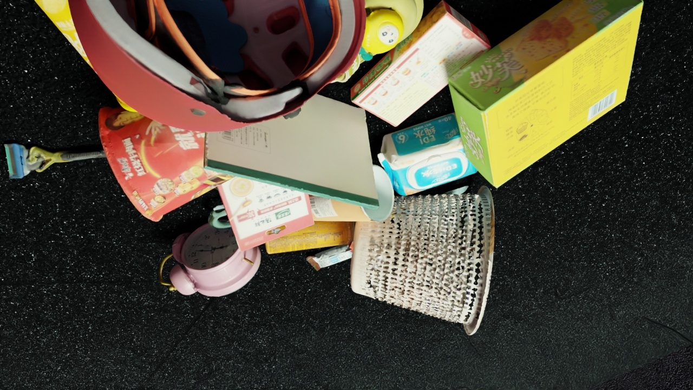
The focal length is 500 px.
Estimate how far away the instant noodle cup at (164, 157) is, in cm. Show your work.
Edges: (102, 107), (166, 214)
Real span parallel to the image plane ≈ 14.0 cm
Apparent span = √((166 - 102)² + (214 - 107)²) = 125 px
Distance from the camera = focal length · real span / apparent span = 500 · 14.0 / 125 = 56.0 cm
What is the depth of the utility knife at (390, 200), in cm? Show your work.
Edges: (345, 220), (467, 186)
Real span parallel to the image plane ≈ 21.6 cm
Apparent span = √((467 - 345)² + (220 - 186)²) = 127 px
Distance from the camera = focal length · real span / apparent span = 500 · 21.6 / 127 = 85.0 cm
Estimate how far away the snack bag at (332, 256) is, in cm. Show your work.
Edges: (308, 262), (352, 245)
Real span parallel to the image plane ≈ 8.8 cm
Apparent span = √((352 - 308)² + (262 - 245)²) = 47 px
Distance from the camera = focal length · real span / apparent span = 500 · 8.8 / 47 = 93.6 cm
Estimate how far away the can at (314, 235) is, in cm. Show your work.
Edges: (265, 243), (352, 233)
Real span parallel to the image plane ≈ 14.4 cm
Apparent span = √((352 - 265)² + (243 - 233)²) = 88 px
Distance from the camera = focal length · real span / apparent span = 500 · 14.4 / 88 = 81.8 cm
